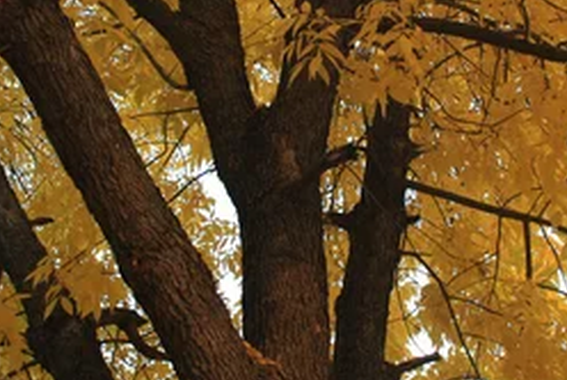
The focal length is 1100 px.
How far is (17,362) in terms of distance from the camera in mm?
4084

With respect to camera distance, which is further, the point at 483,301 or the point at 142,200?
the point at 483,301

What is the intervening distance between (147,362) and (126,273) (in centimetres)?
257

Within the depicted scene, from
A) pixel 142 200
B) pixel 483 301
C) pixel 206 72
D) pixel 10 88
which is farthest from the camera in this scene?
pixel 10 88

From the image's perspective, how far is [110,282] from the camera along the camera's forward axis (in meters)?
3.11

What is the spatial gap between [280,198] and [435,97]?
0.83 metres

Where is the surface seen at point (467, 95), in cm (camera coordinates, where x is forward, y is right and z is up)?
(399, 67, 35)

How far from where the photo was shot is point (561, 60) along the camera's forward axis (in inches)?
105

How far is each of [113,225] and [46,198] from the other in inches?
84.2

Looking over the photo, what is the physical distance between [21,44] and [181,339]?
0.83 m

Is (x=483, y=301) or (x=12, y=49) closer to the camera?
(x=12, y=49)

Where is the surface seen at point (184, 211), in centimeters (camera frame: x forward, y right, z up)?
(494, -44, -10)

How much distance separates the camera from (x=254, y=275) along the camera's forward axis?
9.71ft

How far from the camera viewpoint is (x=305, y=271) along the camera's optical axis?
116 inches

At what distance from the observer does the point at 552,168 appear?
3.06m

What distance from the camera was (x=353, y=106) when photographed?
4.08m

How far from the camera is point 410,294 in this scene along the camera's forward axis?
5.03 m

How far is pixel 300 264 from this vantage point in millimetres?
2944

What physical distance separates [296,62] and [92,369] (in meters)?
1.06

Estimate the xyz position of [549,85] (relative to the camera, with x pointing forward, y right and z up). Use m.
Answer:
(2.90, 0.71, 0.28)

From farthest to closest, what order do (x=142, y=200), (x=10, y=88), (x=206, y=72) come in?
1. (x=10, y=88)
2. (x=206, y=72)
3. (x=142, y=200)

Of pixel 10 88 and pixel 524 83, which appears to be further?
pixel 10 88

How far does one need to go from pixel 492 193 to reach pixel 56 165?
207 centimetres
